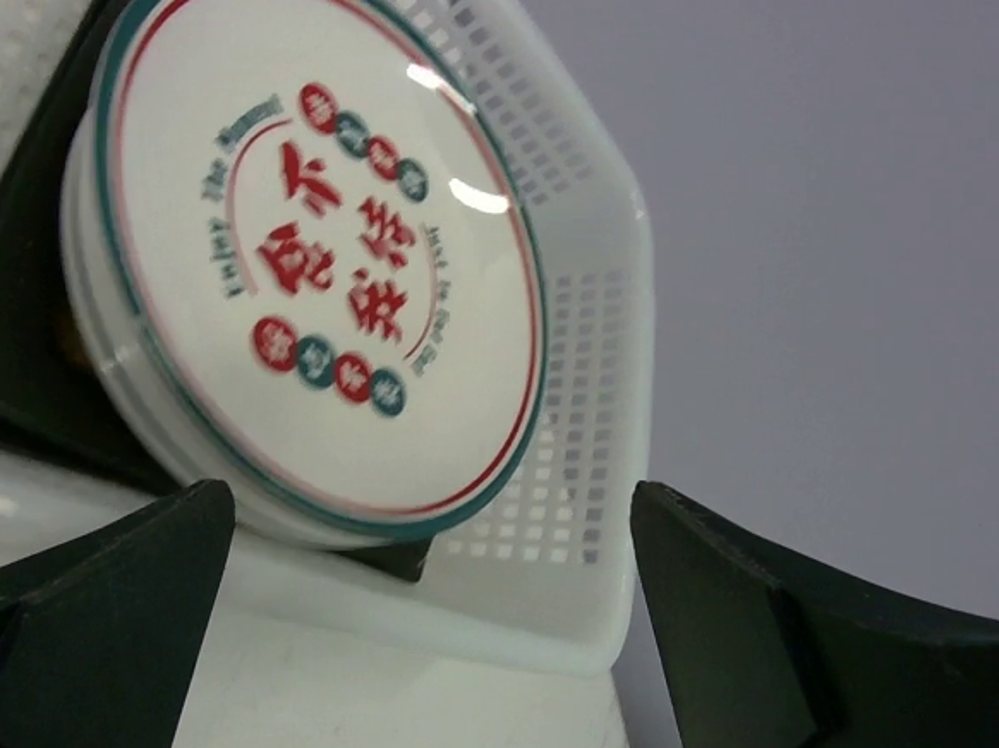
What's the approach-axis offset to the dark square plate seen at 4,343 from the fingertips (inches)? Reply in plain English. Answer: Estimated 1.5 inches.
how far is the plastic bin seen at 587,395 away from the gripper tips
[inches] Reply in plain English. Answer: Roughly 7.7 inches.
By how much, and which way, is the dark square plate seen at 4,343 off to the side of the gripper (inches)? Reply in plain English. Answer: Around 4.2 inches left.
